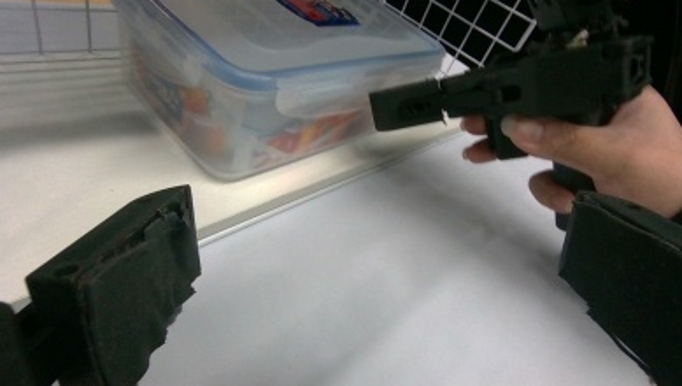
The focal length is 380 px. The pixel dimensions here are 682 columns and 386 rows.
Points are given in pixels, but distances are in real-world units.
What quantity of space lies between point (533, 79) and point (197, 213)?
0.571ft

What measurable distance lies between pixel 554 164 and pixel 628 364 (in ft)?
0.43

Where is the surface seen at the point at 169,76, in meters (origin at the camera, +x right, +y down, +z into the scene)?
(-0.087, -0.059, 0.192)

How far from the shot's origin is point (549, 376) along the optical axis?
0.668 feet

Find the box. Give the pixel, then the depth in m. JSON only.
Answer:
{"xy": [262, 76], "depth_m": 0.169}

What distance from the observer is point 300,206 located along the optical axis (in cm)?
23.0

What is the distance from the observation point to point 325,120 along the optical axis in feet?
0.74

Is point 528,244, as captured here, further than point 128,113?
Yes

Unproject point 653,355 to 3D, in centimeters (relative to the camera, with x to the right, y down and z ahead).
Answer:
(5.7, 3.0, 6.9)

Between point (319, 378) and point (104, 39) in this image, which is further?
point (104, 39)

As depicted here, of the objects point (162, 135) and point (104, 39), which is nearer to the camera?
point (162, 135)

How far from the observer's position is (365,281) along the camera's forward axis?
0.678ft

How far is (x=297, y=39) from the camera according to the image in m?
0.20

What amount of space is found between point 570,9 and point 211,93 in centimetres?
18.5

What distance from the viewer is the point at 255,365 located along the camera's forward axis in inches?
6.14

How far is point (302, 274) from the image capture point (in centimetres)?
19.6

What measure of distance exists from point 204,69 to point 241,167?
5.6cm

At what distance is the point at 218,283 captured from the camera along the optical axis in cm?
17.6
